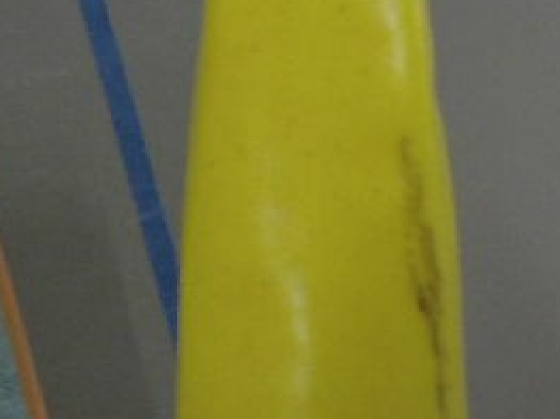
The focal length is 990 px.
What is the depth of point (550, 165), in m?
0.432
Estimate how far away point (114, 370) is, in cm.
33.0
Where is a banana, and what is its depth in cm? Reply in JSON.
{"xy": [321, 373], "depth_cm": 12.5}
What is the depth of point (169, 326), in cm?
34.1
